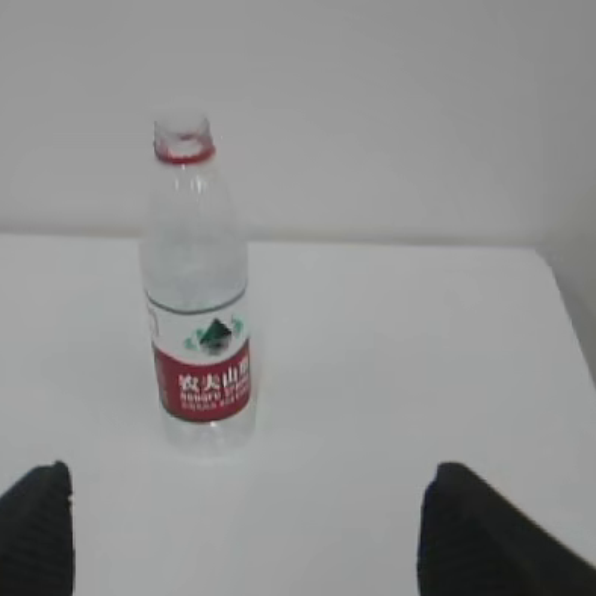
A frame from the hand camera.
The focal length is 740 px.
The bottle at pixel x=197, y=289 is approximately 2.4 inches in width.
The distance between the lens and the bottle at pixel x=197, y=289 is 16.5 inches.
